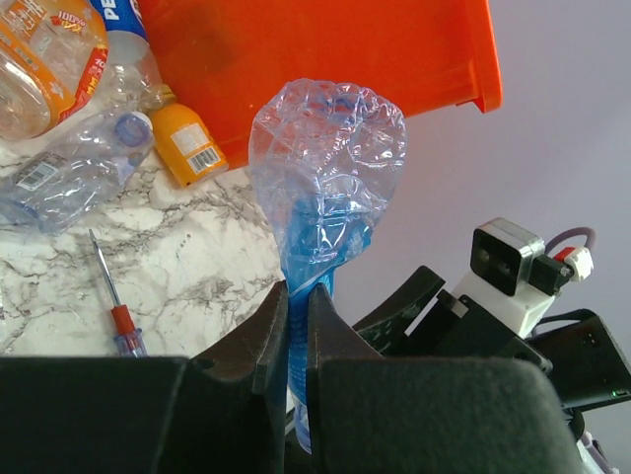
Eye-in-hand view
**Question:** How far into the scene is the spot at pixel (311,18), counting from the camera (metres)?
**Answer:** 0.392 metres.

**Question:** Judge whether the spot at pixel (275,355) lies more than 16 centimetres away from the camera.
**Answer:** Nope.

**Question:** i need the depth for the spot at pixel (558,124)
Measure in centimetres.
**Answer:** 69.3 centimetres.

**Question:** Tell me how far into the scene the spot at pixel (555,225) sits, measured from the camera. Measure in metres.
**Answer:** 0.694 metres.

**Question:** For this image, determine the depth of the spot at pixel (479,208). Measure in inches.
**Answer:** 29.1 inches.

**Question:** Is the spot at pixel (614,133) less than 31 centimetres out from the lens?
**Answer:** Nope.

